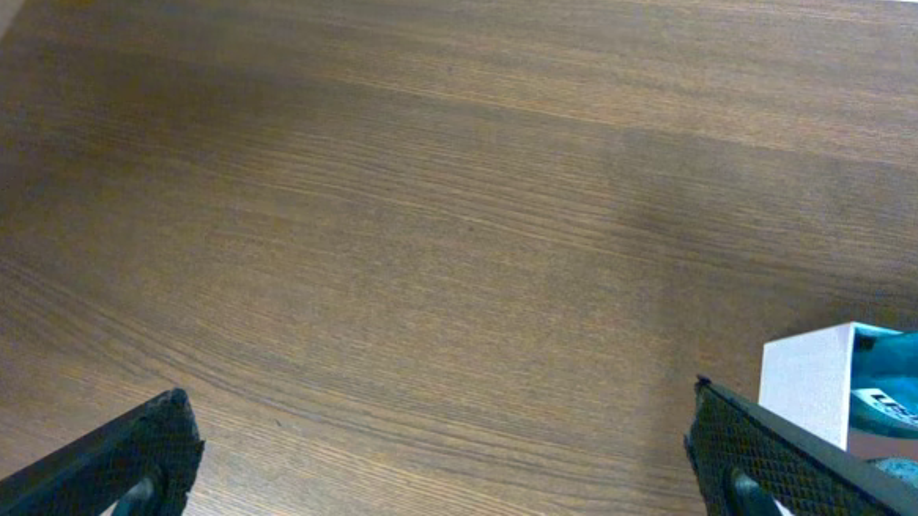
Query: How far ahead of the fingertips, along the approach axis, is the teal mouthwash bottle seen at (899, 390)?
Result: 9.6 centimetres
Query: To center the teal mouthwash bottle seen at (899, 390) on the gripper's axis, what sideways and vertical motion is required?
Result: Right 19.6 centimetres; down 8.5 centimetres
